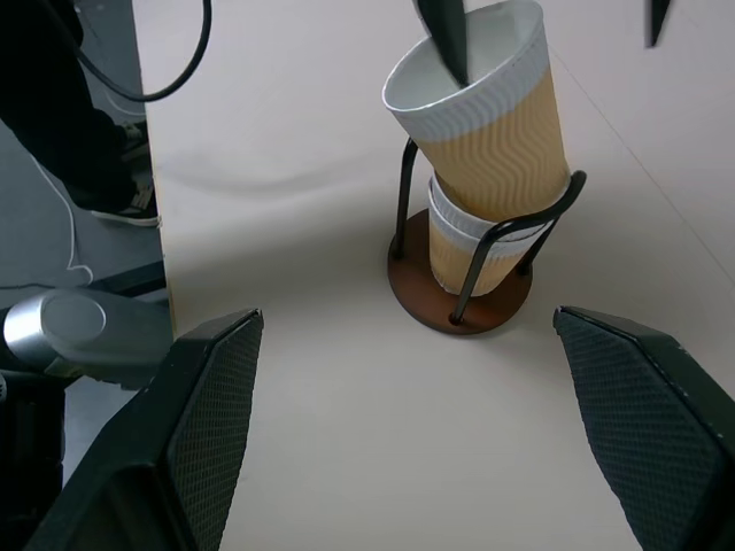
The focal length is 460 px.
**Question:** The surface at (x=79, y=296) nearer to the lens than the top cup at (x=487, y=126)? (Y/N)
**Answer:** N.

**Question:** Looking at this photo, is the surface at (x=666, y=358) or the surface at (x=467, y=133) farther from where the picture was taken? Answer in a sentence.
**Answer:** Between the surface at (x=666, y=358) and the surface at (x=467, y=133), the greater distance from the camera belongs to the surface at (x=467, y=133).

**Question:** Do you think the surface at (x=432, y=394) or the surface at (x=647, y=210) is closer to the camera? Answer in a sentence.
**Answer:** Measured from the camera, the closer of the surface at (x=432, y=394) and the surface at (x=647, y=210) is the surface at (x=432, y=394).

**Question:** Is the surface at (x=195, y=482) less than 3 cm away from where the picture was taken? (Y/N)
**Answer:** N.

